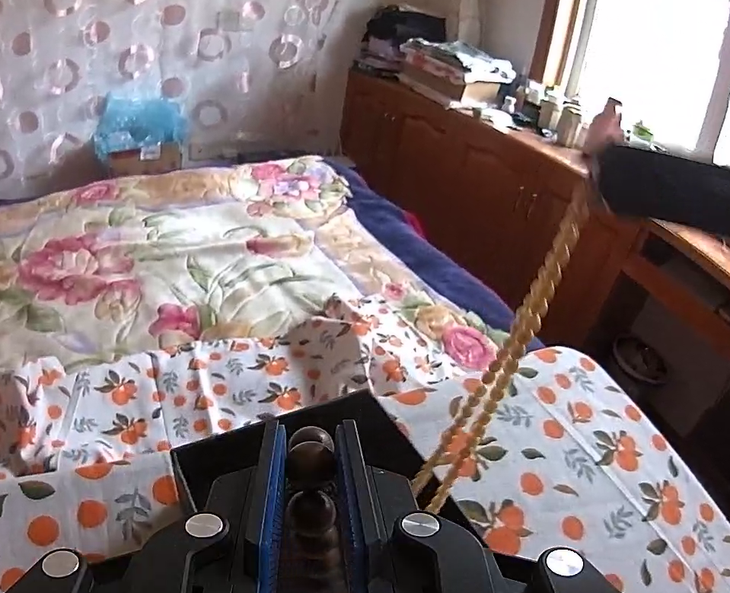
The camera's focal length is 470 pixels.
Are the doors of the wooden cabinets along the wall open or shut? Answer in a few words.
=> They are shut.
Which one's further back, the orange-print cloth at x=579, y=441 or point x=365, y=81? Format: JSON
=> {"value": "point x=365, y=81"}
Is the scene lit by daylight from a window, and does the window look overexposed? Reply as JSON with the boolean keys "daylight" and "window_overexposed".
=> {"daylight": true, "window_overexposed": true}
What's the depth to point x=540, y=104? Measure in centimetres. Format: JSON
=> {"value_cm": 165.5}
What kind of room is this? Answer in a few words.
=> A bedroom.
